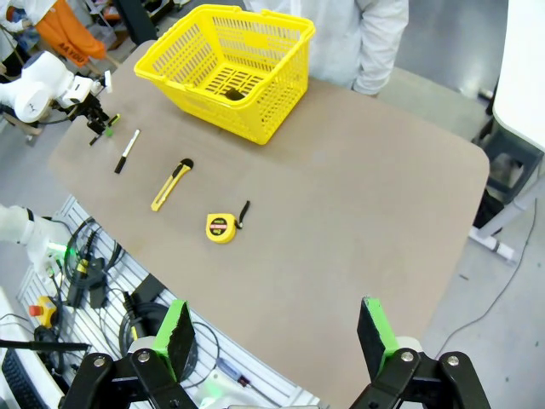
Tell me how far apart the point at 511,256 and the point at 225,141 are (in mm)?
1455

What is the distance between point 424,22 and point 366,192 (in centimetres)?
222.0

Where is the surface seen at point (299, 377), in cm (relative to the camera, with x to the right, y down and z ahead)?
(4.7, 29.1, 49.1)

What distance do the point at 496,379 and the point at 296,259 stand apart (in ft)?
4.52

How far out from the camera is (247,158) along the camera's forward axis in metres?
0.67

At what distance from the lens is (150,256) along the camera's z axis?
64.2 cm

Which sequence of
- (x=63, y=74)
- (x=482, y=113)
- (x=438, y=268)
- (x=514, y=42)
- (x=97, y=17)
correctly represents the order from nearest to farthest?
1. (x=438, y=268)
2. (x=63, y=74)
3. (x=514, y=42)
4. (x=482, y=113)
5. (x=97, y=17)

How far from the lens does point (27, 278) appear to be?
894 mm

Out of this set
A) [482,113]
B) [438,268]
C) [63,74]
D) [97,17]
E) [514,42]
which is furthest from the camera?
[97,17]

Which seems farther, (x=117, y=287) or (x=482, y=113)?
(x=482, y=113)

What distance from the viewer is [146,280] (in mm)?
771

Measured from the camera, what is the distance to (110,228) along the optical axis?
0.69 m

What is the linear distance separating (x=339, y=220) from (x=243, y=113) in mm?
265

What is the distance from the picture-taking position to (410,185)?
57.1 cm

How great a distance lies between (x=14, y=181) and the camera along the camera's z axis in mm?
2349

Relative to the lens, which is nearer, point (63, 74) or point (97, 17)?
point (63, 74)

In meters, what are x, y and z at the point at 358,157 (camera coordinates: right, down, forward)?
(0.176, -0.113, 0.617)

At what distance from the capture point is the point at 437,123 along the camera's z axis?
161.4cm

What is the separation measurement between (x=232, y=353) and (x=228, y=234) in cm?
29.5

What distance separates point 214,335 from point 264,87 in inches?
21.89

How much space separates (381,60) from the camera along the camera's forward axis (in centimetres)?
73.6

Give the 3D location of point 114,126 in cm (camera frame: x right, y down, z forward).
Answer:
(-47.9, -25.9, 83.0)

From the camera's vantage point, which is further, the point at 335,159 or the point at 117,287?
the point at 117,287
